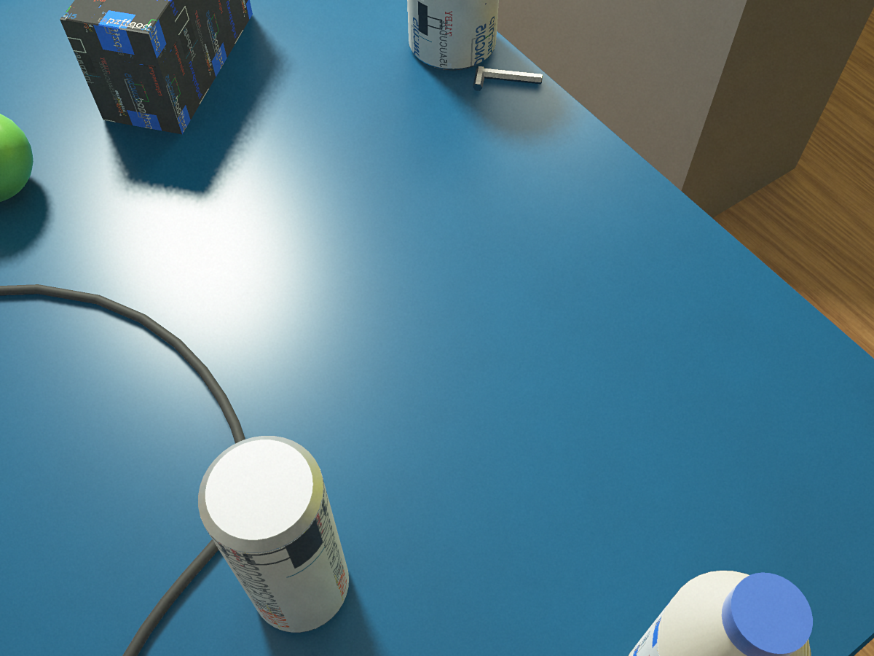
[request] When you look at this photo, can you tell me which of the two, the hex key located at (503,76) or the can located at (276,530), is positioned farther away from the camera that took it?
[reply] That would be the hex key.
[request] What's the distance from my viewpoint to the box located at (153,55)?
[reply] Maybe 23.8in.
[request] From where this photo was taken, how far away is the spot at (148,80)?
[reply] 24.6in.
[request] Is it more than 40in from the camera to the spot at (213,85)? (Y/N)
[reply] N
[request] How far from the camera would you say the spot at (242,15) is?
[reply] Looks like 28.7in.
